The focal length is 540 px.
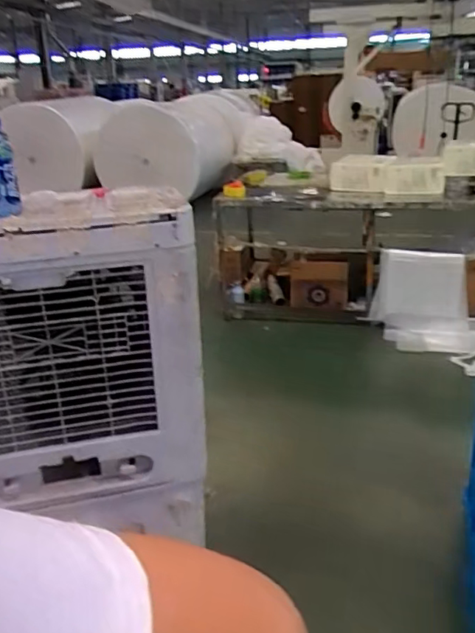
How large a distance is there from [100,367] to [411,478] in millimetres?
1580

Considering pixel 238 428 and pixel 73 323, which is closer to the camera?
pixel 73 323

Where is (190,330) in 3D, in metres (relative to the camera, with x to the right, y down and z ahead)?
(-0.115, 0.034, 1.334)

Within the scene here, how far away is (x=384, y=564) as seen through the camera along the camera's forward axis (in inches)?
84.55

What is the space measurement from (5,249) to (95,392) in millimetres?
416

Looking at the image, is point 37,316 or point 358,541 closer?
point 37,316

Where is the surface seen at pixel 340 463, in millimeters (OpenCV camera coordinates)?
(464, 661, 2497)

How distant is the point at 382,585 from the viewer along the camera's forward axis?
209.6cm

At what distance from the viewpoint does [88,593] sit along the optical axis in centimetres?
22.2

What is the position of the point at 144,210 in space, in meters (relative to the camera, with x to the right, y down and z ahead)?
(-0.202, -0.231, 1.175)

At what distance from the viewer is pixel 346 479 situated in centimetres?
244.2

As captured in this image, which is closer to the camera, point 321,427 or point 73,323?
point 73,323

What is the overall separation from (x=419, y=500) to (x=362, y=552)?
1.023ft

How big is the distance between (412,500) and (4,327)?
1794 millimetres

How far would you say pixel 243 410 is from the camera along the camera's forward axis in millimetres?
2749

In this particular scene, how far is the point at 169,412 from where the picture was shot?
55.29 inches

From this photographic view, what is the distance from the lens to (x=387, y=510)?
229.6 centimetres

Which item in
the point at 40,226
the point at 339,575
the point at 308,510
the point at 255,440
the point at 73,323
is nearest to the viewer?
the point at 40,226

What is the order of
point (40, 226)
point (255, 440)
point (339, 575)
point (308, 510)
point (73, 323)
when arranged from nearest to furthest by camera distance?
point (40, 226) → point (73, 323) → point (339, 575) → point (308, 510) → point (255, 440)

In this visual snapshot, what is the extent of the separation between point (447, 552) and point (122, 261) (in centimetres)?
169.1

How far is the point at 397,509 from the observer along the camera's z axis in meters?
2.285

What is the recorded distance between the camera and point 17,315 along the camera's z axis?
3.924ft

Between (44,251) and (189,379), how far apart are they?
484 mm
